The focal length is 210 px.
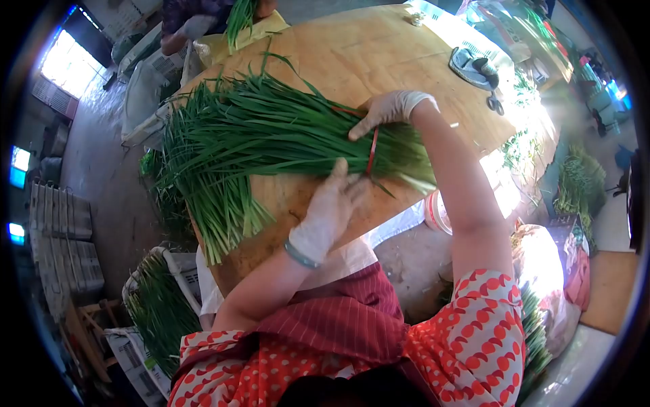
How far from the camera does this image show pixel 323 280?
359mm

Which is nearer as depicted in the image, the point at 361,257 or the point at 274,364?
the point at 274,364

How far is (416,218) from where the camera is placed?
758mm

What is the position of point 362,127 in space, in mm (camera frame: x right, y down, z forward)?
(53, -113, 298)

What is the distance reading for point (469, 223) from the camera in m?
0.20

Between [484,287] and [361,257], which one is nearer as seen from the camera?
[484,287]

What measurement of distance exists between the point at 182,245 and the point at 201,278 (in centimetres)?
56.8

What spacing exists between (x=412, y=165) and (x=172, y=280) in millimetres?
735

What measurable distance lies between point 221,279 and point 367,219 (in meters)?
0.31

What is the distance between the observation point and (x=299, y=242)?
0.921 feet

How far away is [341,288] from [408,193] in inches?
8.47

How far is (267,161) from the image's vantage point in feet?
1.19

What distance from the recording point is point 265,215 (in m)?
0.37

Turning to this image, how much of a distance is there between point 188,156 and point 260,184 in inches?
6.83

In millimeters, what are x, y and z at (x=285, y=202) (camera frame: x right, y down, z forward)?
(-76, -1, 376)

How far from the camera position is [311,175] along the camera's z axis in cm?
37.2

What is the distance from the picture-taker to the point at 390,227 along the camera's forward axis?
803 millimetres

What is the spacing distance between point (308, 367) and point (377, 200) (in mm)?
290

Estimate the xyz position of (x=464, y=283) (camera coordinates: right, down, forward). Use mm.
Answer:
(142, 84, 169)

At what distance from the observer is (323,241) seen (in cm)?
28.6
